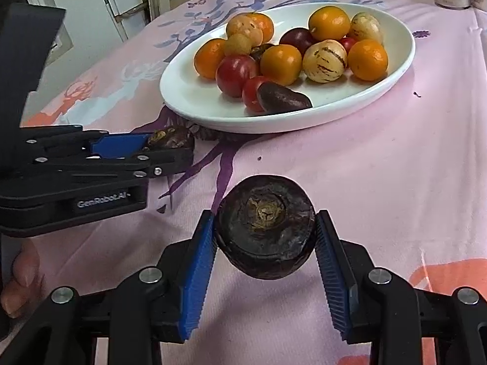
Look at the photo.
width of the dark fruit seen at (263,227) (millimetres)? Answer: Looks like 41 mm.
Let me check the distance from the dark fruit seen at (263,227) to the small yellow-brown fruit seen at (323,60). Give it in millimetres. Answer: Roughly 171 mm.
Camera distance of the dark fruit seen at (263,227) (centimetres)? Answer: Roughly 11.5 cm.
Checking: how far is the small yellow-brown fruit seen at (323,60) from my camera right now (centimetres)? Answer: Roughly 24.4 cm from the viewpoint.
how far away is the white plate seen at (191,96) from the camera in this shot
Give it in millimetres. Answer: It's about 300 mm away.
